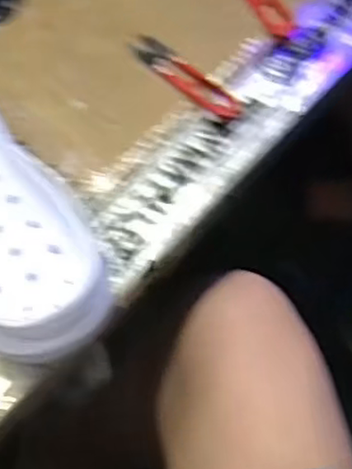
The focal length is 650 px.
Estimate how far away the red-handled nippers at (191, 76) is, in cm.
47.1
